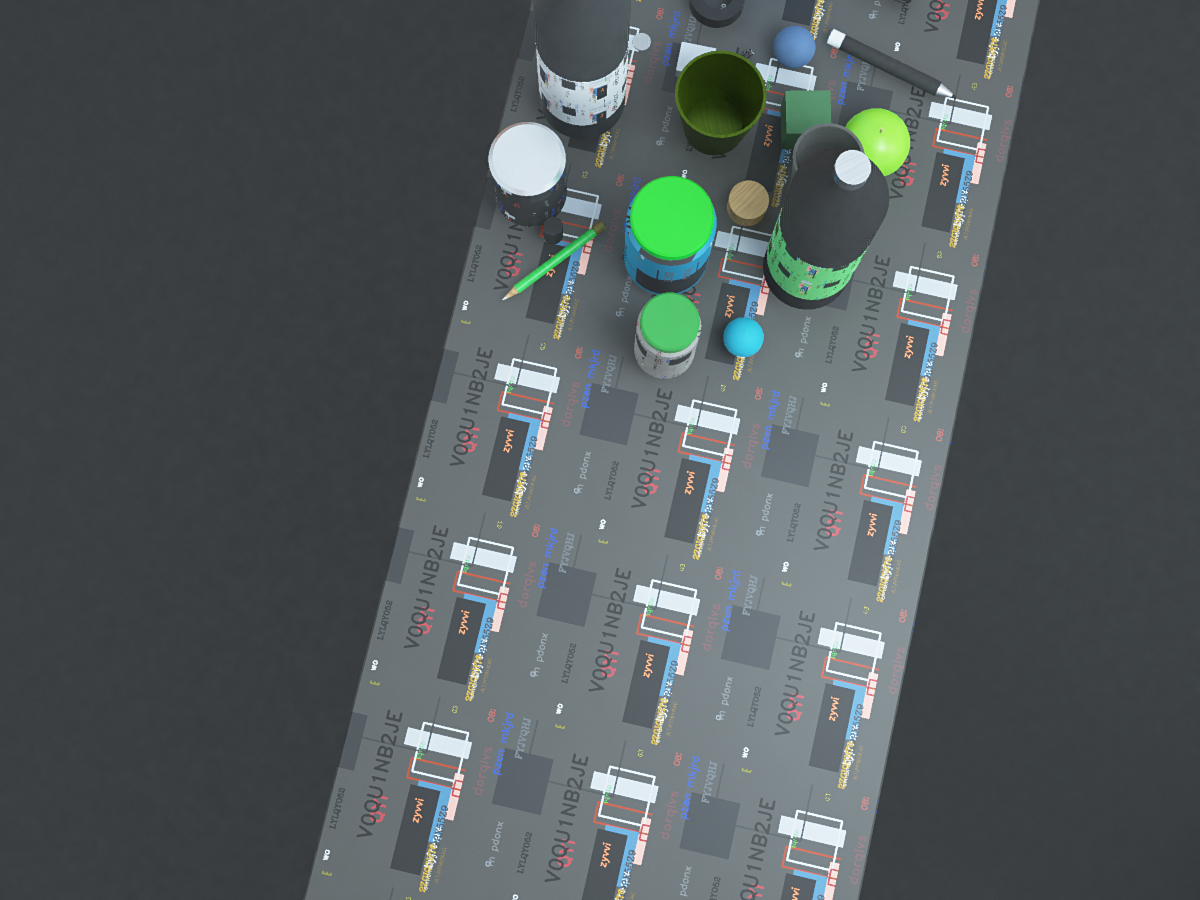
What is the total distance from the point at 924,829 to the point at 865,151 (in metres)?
1.173

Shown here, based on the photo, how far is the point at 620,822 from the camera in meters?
1.660

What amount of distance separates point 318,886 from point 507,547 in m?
0.369

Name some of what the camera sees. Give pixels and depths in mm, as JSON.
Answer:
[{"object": "jar", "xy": [669, 235], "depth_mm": 1615}, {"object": "coin", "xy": [641, 41], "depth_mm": 1789}]

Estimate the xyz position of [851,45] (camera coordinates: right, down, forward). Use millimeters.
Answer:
(258, -415, 1776)

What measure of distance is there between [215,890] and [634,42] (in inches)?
54.66

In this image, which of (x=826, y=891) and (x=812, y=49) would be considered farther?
(x=812, y=49)

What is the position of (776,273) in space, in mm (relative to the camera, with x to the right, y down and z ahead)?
(172, -172, 1688)

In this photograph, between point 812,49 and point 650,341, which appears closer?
point 650,341

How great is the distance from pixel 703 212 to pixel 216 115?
1292mm

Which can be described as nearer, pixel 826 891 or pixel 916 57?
pixel 826 891

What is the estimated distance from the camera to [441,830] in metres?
1.658

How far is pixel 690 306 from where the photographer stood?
1.618m

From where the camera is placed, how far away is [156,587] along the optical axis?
2.550 m

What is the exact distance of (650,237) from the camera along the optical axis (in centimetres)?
161.4

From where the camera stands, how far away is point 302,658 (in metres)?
2.535

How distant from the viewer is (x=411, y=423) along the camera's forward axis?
259.4 centimetres

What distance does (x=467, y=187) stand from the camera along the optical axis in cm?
265.5
